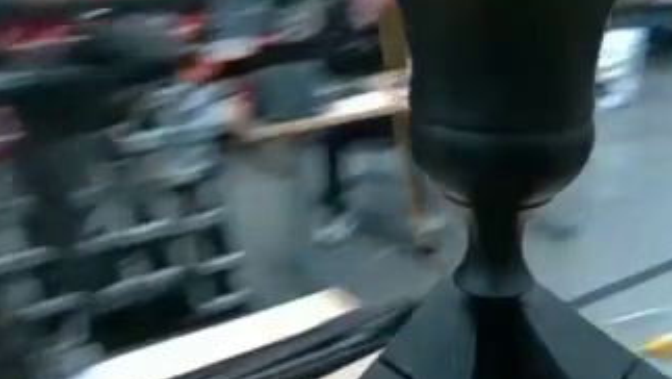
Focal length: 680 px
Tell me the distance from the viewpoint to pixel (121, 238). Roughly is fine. About 88 inches from the camera.
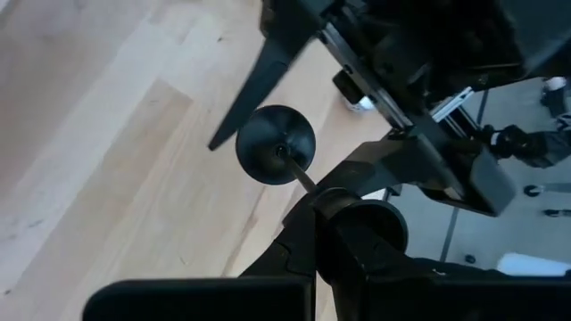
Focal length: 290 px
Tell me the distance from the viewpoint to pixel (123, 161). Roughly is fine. About 12 inches from the camera.
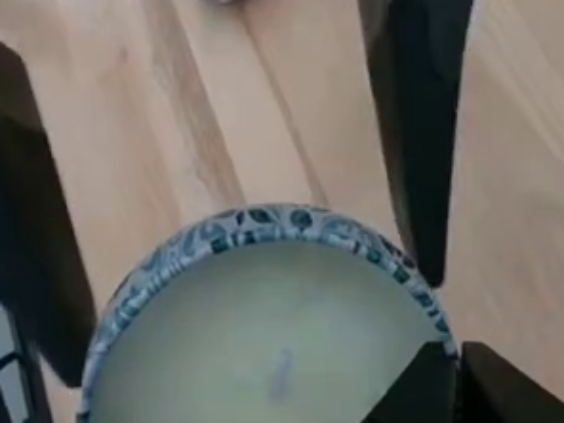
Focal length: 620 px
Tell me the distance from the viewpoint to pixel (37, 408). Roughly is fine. About 17 inches from the camera.
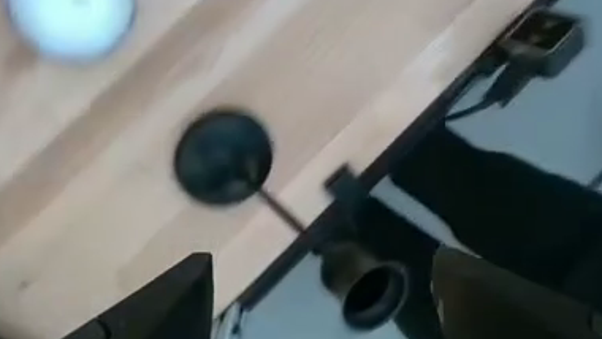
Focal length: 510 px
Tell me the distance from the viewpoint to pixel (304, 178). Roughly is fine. About 15 inches from the camera.
